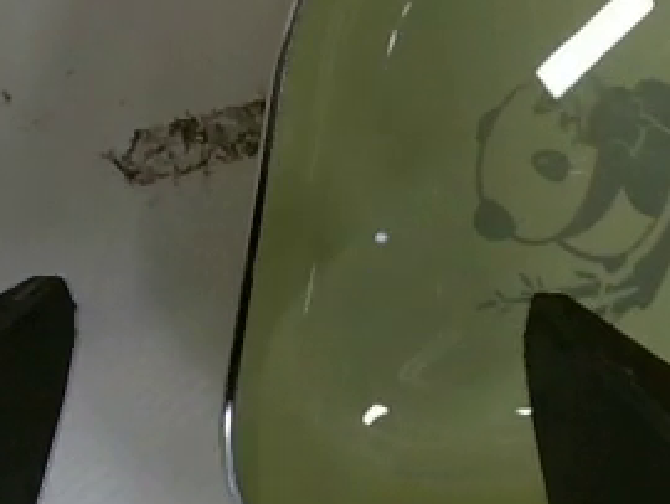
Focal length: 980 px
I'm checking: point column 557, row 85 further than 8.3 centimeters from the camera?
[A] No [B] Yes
B

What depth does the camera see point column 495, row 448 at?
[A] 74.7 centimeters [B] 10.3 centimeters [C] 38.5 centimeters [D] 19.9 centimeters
D

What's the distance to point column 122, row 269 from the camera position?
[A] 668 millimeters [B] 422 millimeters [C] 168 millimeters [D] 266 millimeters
C

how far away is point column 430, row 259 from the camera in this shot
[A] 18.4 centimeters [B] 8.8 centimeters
A

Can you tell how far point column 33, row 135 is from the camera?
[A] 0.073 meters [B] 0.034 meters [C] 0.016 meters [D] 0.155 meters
D

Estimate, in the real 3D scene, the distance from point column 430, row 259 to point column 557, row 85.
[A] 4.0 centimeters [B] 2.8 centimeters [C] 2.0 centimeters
A

